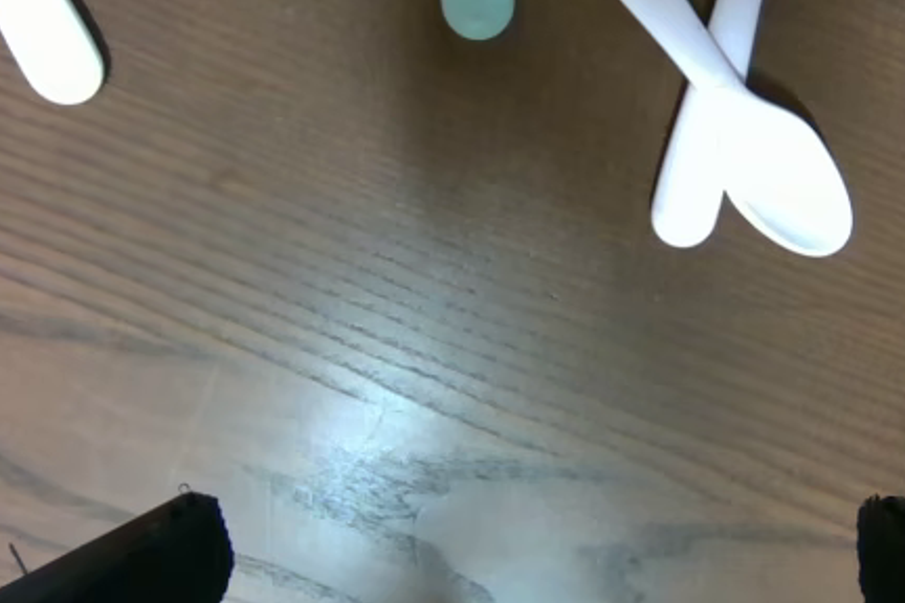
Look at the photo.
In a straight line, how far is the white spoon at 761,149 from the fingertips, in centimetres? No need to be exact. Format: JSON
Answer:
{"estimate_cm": 16}
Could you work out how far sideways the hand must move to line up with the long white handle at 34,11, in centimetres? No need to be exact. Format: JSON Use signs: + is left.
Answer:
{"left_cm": 15}
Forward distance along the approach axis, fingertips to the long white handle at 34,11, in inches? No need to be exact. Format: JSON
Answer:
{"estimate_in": 6}
